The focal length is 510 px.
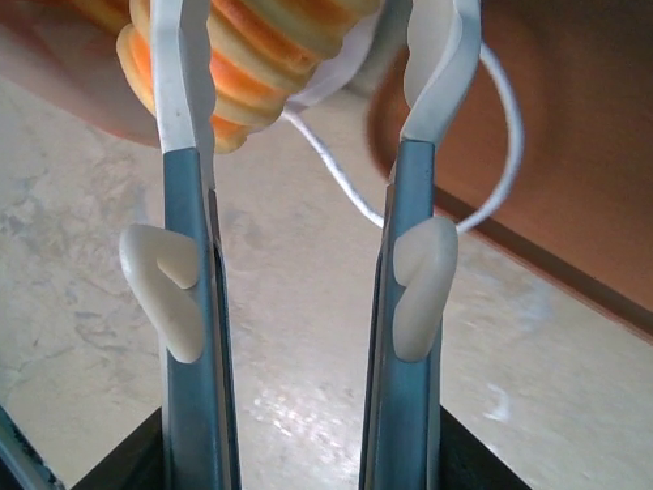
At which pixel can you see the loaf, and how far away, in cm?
[265, 24], 14.2 cm

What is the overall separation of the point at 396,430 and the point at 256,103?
114mm

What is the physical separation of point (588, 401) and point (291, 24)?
17.5 centimetres

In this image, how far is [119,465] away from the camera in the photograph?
7.0 cm

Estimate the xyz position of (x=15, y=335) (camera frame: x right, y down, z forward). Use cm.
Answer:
(-22.4, 6.5, 35.0)

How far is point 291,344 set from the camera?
0.257 meters

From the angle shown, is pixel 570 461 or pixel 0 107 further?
pixel 0 107

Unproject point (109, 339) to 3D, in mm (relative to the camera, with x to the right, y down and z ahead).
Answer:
(-136, 59, 311)

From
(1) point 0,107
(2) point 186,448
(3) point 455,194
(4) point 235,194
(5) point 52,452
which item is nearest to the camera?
(2) point 186,448

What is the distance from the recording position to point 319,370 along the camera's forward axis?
0.250m

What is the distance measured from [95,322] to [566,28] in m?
0.298

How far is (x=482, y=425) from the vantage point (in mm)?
217

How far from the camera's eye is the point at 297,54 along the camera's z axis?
153mm

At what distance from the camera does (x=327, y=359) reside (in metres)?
0.249

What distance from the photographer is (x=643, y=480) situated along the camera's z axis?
0.634 ft

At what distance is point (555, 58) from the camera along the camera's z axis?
0.705ft

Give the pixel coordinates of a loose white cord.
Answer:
(513, 140)

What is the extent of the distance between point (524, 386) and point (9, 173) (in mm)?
372
